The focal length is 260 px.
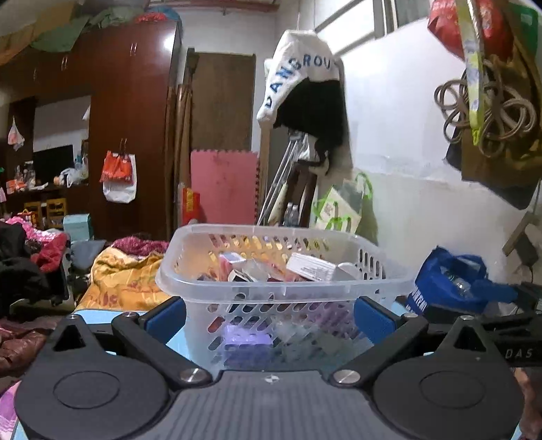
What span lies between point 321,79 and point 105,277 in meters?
1.444

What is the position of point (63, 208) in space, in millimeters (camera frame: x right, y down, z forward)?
(-2016, -158, 1943)

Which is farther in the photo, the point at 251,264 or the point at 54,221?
the point at 54,221

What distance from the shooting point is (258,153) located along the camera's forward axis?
9.251ft

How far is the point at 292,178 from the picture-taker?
6.129 feet

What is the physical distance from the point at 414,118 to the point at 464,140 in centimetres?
46.9

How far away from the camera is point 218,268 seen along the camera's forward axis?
35.9 cm

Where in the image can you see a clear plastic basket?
[234, 289]

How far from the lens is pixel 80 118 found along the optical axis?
84.32 inches

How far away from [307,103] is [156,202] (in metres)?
1.624

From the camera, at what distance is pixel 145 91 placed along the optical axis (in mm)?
1940

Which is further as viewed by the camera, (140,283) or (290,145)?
(290,145)

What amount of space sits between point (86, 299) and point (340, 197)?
1.105 m

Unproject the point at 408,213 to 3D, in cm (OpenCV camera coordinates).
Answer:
(52.7, -3.3, 89.9)

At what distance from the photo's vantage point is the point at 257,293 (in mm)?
214

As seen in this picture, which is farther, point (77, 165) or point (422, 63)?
point (77, 165)

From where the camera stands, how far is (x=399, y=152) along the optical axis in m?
0.935

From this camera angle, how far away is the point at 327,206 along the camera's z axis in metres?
1.143
